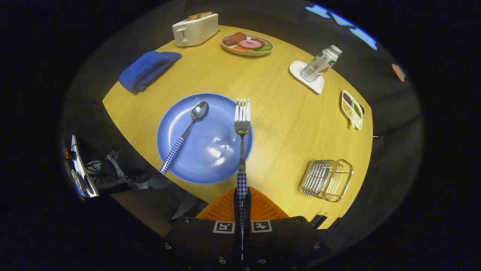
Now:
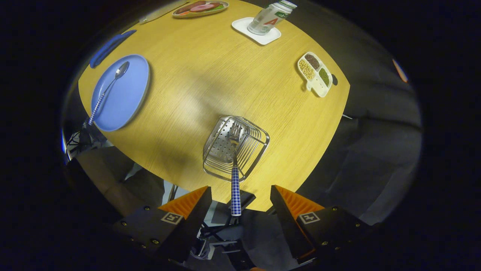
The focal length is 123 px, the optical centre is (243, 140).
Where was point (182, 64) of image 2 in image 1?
[270, 116]
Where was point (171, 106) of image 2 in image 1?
[271, 157]
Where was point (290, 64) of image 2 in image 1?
[337, 108]
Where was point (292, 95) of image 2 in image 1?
[344, 134]
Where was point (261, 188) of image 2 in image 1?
[329, 210]
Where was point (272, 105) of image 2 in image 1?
[336, 146]
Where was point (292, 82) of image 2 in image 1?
[342, 123]
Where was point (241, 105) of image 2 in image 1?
[319, 150]
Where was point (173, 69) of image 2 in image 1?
[263, 120]
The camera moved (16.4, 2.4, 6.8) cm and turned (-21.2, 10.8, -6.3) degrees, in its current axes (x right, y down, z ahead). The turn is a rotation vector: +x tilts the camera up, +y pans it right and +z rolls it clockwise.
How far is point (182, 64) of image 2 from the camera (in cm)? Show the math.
In image 1: (270, 116)
Lens distortion: too large to triangulate
Depth by eye ≈ 19.7 cm
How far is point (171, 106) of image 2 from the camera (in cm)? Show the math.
In image 1: (271, 157)
Lens distortion: too large to triangulate
Depth by eye ≈ 21.9 cm
